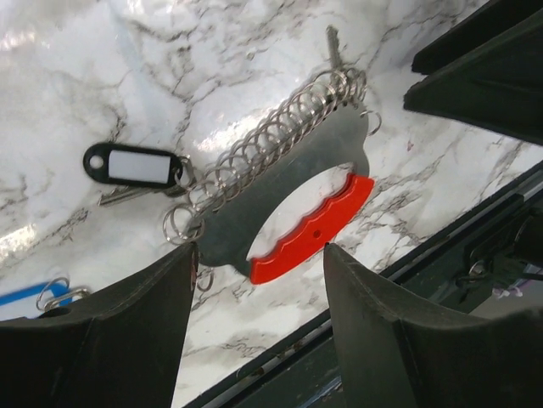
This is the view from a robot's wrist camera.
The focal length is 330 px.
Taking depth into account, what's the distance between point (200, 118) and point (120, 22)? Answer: The estimated distance from point (120, 22) to point (200, 118) is 0.057 meters.
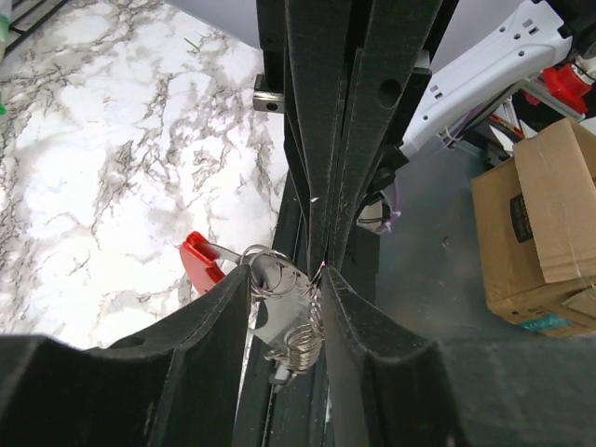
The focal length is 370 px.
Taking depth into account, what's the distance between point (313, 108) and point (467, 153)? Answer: The estimated distance from point (467, 153) to point (313, 108) is 0.771 meters.
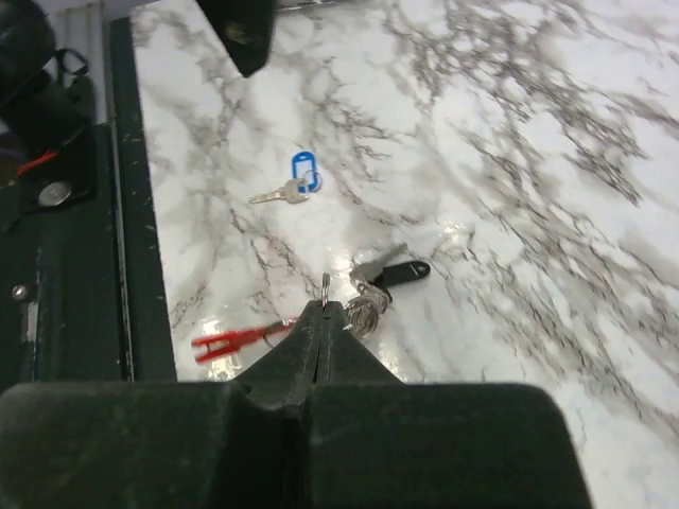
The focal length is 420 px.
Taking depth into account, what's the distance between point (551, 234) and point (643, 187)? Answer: The estimated distance from point (643, 187) to point (551, 234) is 0.096 meters.
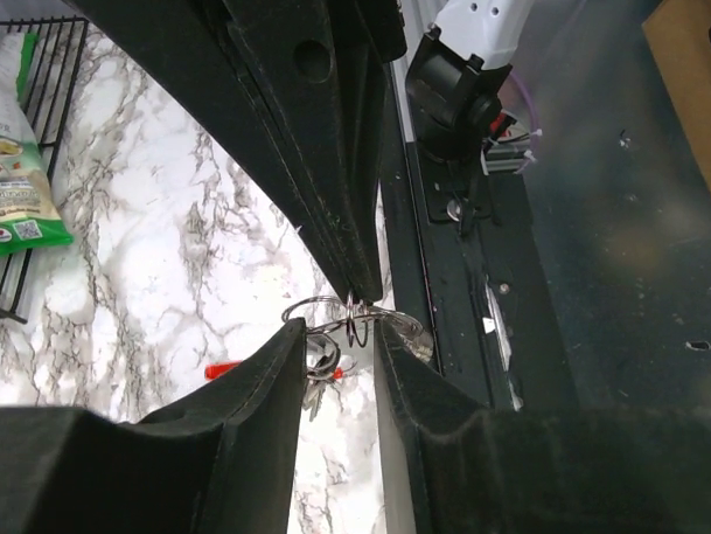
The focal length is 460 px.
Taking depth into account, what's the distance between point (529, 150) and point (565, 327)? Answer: The estimated distance from point (565, 327) to point (529, 150) is 0.212 meters.
